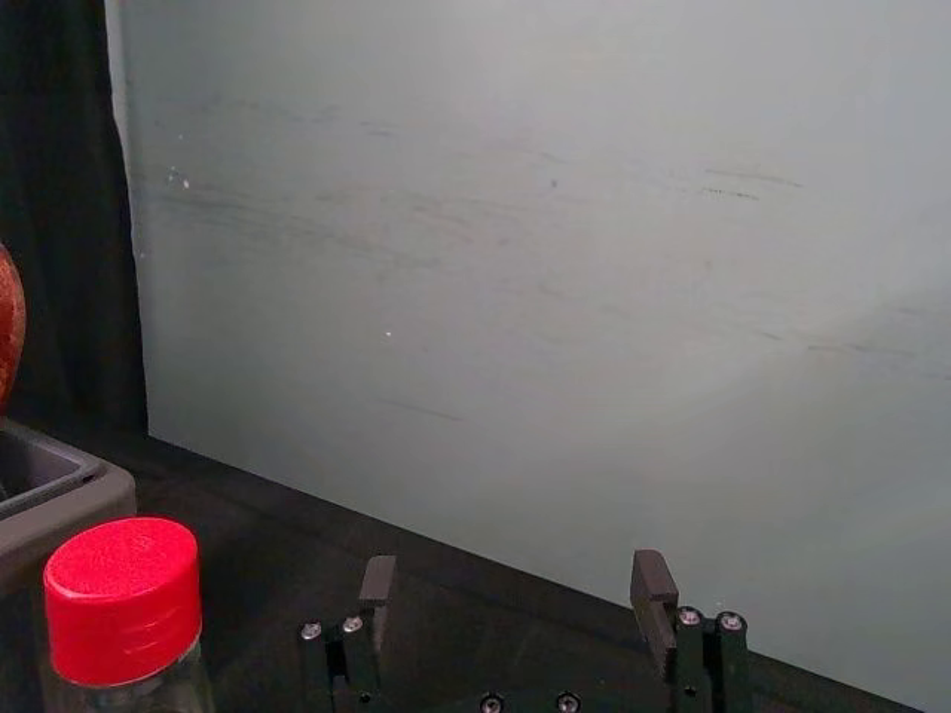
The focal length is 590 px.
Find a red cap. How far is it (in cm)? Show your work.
Location: (121, 583)
Edges: (116, 520), (130, 680)
Size in the image = sqrt((130 - 116)**2 + (680 - 520)**2) = 161 px
True size ~ 3.4 cm
Depth = focal length * true size / size in the image = 590 * 3.4 / 161 = 12.5 cm
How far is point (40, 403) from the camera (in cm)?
53.7
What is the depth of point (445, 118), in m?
0.639
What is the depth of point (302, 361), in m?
0.801
